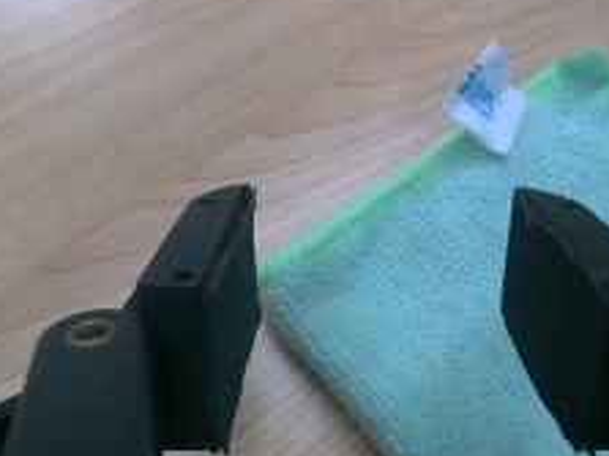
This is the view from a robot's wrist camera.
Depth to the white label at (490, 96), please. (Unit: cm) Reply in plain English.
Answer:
Estimated at 14.1 cm.
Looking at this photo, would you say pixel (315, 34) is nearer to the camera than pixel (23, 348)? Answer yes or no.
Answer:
no
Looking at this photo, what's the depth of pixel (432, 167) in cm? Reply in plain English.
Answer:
It's about 14.6 cm away.
